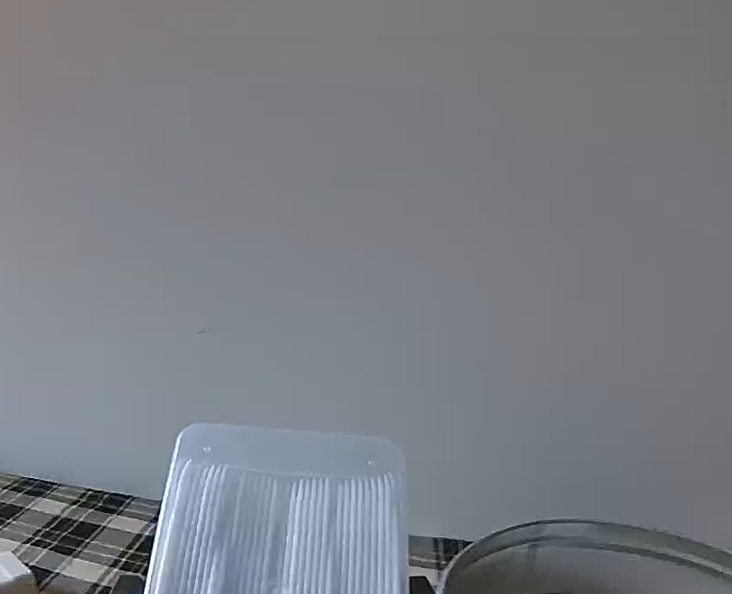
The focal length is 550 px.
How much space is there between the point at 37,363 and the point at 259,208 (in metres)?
0.22

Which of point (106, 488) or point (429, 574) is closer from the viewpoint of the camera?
point (429, 574)

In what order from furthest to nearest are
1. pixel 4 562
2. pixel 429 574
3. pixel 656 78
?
pixel 656 78, pixel 429 574, pixel 4 562

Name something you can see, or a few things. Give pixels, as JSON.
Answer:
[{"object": "round metal tin", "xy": [713, 546]}]

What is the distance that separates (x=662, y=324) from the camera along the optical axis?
391 millimetres

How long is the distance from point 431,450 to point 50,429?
1.008 ft

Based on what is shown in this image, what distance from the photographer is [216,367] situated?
1.289ft

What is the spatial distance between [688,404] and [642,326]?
7.8cm

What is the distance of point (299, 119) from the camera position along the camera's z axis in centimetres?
38.7

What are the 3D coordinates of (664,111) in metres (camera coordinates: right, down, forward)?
(0.239, -0.162, 0.383)

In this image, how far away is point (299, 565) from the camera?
0.10 m

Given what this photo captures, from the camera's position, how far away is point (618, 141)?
385 millimetres

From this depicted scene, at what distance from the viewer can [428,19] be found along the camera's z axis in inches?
15.01

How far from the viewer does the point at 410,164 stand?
38.7 centimetres

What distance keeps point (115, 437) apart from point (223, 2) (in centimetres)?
35.8

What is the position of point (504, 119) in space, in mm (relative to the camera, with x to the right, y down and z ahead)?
(103, -133, 385)

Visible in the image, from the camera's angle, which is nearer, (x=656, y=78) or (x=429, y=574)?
(x=429, y=574)

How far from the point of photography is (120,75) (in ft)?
1.27
